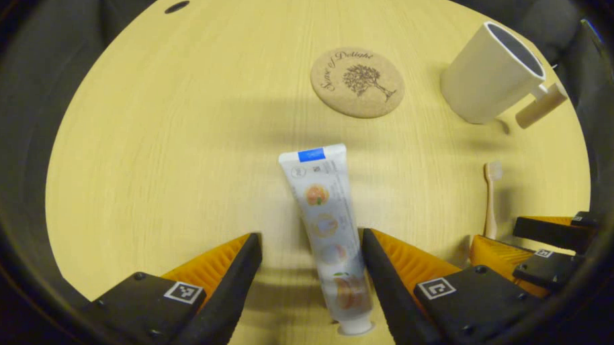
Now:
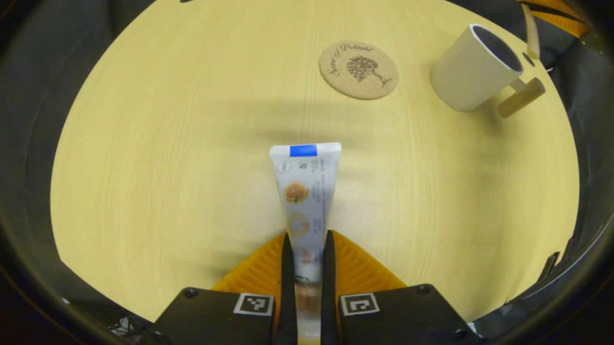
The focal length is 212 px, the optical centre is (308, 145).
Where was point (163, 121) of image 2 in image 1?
[142, 146]
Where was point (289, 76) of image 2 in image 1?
[276, 92]
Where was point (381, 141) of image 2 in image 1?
[387, 167]
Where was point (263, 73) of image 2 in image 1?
[247, 89]
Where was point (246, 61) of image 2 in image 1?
[229, 76]
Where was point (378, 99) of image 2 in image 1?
[382, 115]
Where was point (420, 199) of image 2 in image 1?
[431, 231]
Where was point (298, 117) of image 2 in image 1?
[287, 142]
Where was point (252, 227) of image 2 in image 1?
hidden
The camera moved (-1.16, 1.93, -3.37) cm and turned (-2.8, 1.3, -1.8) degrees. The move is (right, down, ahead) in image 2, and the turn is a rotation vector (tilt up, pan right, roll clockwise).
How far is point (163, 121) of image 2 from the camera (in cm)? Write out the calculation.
Same point in image 1: (142, 146)
Lens distortion: too large to triangulate
Estimated depth ≈ 20.8 cm
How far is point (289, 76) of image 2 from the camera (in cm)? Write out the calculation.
Same point in image 1: (276, 92)
Lens distortion: too large to triangulate
Estimated depth ≈ 23.4 cm
